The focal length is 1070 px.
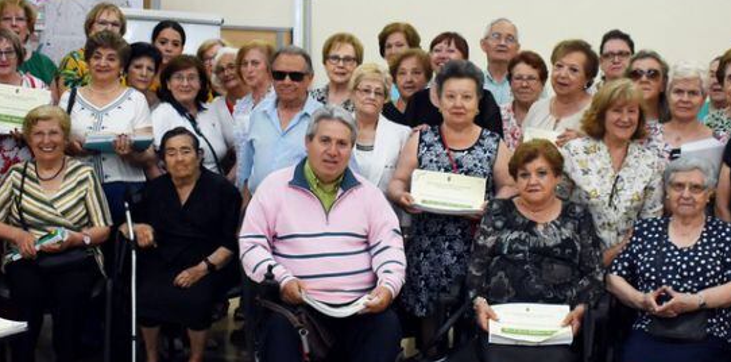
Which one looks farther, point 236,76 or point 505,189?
point 236,76

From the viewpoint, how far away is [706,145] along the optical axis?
4275 millimetres

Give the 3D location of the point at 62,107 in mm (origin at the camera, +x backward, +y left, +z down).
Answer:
(-5088, 1415, -343)

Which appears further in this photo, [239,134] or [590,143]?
[239,134]

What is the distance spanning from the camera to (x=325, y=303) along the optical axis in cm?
387

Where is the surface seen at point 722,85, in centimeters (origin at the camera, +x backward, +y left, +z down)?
(-483, -164, -44)

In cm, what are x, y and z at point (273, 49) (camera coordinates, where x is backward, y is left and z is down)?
(-545, 46, -66)

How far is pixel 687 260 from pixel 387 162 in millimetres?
1342

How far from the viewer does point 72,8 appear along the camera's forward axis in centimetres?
773

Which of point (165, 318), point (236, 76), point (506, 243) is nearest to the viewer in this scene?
point (506, 243)

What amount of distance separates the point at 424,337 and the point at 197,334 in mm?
1094

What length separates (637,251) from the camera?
3.92 m

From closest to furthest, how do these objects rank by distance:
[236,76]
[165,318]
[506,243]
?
[506,243]
[165,318]
[236,76]

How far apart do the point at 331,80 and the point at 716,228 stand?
204 cm

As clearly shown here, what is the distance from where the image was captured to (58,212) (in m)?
4.72

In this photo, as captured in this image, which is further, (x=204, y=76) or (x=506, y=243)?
(x=204, y=76)

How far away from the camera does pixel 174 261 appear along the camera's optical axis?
4.80 m

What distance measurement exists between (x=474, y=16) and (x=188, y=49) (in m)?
2.06

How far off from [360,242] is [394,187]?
1.50ft

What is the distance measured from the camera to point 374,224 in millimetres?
4051

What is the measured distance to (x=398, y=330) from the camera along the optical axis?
12.5ft

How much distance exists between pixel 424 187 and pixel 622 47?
70.3 inches

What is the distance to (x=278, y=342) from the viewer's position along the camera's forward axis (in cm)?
370
